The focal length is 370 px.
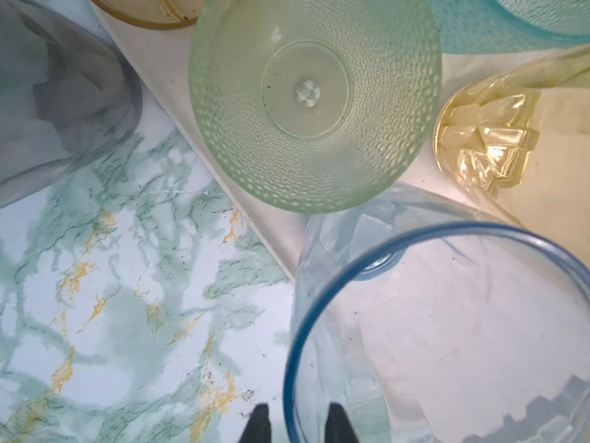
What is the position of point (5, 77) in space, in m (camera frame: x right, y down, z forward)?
(-0.076, -0.035, 0.096)

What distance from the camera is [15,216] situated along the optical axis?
0.747ft

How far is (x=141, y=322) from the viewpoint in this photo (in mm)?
247

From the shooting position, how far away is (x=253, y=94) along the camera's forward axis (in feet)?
0.369

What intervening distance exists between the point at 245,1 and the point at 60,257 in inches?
7.95

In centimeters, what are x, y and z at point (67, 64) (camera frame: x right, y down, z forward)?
(-8.2, -5.3, 13.2)

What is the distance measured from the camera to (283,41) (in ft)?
0.356

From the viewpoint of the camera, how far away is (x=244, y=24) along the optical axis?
10.7 cm

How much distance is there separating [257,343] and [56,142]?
17.0cm

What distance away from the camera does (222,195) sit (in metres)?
0.224

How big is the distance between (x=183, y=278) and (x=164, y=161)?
2.75 inches

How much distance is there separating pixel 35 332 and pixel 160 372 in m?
0.085

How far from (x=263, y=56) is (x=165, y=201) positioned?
0.138 metres

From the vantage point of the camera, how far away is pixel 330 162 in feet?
0.390

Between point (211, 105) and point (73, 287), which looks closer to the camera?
point (211, 105)

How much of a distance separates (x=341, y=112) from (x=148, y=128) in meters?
0.141

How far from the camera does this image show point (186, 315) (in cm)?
24.5

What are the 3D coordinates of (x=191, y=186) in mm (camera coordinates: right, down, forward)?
(-61, -20, 223)

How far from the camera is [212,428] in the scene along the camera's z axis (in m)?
0.269

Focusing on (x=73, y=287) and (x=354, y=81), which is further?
(x=73, y=287)

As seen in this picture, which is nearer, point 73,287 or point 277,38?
point 277,38
